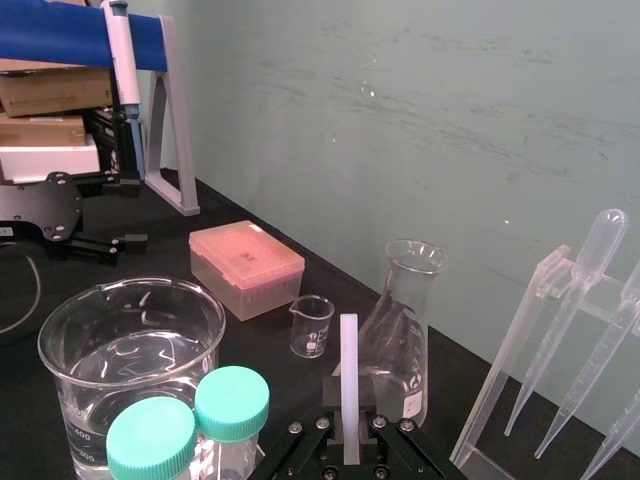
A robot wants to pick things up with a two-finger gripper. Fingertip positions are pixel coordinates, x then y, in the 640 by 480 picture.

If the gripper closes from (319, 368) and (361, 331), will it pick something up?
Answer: No

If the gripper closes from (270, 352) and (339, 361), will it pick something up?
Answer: No

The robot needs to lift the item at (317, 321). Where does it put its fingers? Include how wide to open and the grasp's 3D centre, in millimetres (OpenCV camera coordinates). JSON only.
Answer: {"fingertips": [[278, 325], [340, 334]], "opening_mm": 62, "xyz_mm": [-15, 83, 390]}

